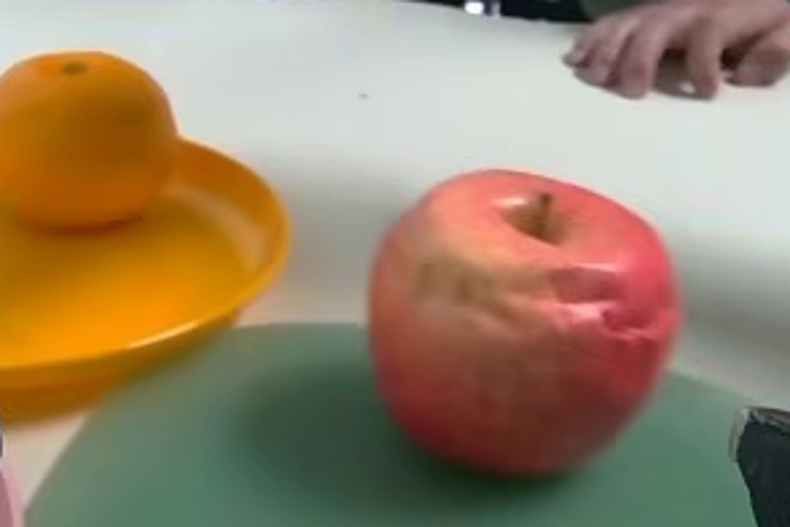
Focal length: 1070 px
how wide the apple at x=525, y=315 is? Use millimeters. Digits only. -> 75
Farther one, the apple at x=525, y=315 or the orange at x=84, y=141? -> orange
